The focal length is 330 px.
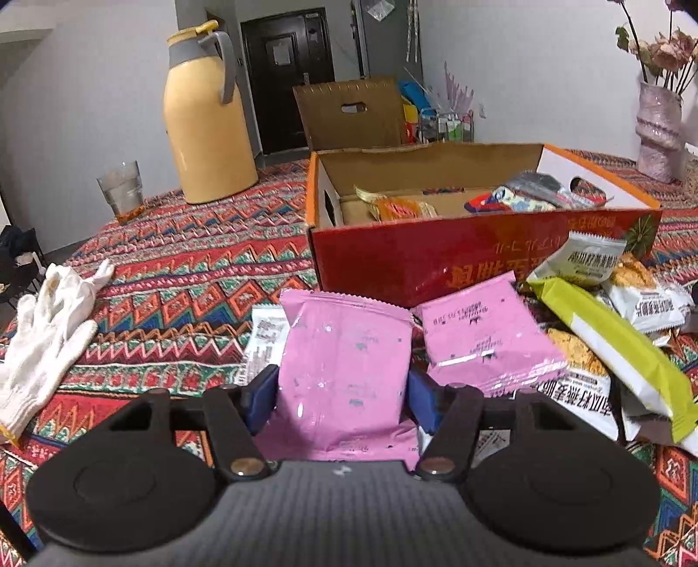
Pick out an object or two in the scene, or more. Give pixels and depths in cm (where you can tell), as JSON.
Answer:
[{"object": "pink snack packet", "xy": [345, 358], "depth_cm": 14.1}, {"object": "yellow thermos", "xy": [207, 127], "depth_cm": 43.1}, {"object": "glass", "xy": [122, 190]}, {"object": "brown carton", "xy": [349, 114], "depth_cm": 101.8}, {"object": "open red cardboard box", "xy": [436, 257], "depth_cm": 19.9}, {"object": "white glove", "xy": [48, 332]}]

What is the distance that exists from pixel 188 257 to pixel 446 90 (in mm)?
2437

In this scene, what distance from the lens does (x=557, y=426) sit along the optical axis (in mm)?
75

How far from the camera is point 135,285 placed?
0.995 ft

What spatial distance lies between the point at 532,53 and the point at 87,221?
373.7cm

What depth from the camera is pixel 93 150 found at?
2.092 metres

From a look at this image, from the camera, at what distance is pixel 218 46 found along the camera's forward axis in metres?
0.369

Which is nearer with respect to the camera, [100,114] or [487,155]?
[487,155]

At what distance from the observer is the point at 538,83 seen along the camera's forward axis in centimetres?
100.8

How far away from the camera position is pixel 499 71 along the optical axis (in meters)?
1.273

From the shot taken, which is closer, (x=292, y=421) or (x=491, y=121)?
(x=292, y=421)

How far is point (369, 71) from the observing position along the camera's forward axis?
2.414 meters

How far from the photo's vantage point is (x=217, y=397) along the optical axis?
0.308 feet

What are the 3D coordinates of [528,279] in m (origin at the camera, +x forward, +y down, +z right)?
(0.198, -0.008, 0.126)

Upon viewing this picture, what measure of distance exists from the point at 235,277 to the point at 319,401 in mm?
190

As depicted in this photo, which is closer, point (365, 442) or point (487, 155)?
point (365, 442)

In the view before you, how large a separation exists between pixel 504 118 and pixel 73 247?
3.979m

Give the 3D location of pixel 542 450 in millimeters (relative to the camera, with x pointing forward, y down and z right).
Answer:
(56, 35, 44)
